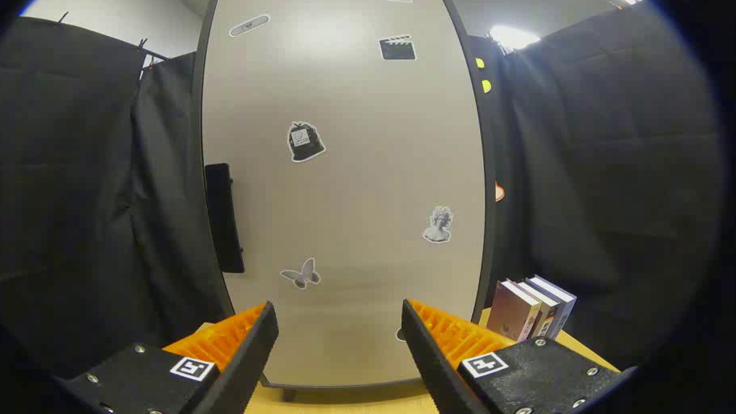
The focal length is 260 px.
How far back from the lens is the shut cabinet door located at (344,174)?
295 mm
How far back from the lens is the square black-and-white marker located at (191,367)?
57 mm
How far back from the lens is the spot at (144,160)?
851 mm
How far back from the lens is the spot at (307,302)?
322 mm
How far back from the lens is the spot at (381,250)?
316 mm
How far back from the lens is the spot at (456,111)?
291 mm
